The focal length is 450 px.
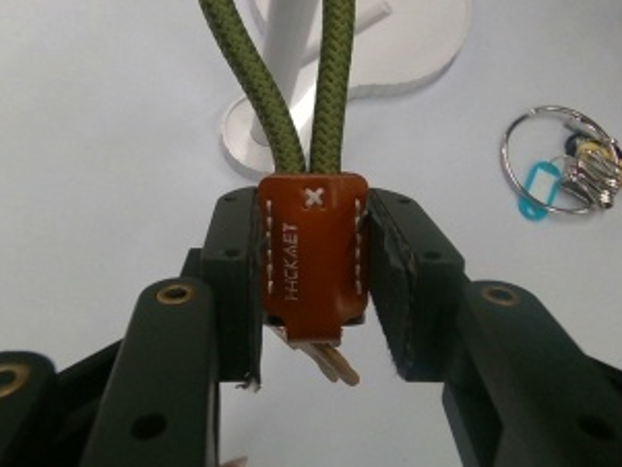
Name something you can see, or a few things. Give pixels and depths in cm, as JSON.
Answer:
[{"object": "lanyard", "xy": [313, 257], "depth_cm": 9.5}]

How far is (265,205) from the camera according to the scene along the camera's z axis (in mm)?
97

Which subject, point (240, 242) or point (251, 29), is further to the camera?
point (251, 29)

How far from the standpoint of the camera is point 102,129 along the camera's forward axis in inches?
10.98

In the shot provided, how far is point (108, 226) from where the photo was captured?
10.37 inches

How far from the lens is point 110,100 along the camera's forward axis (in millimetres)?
285

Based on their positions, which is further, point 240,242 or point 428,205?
point 428,205

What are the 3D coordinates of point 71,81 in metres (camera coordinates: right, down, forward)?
(-0.157, -0.099, 0.283)

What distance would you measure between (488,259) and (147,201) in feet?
0.740

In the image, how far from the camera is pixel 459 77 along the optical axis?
1.123 ft

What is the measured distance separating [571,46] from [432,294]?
1.267 ft

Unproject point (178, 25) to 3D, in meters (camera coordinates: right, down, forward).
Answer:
(-0.093, -0.146, 0.309)

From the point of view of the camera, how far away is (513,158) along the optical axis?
33.3 centimetres

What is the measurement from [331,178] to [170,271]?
19.5 cm

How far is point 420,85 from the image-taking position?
33.2cm

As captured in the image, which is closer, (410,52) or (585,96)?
(410,52)

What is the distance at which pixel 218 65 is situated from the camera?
306mm

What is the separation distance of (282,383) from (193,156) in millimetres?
151
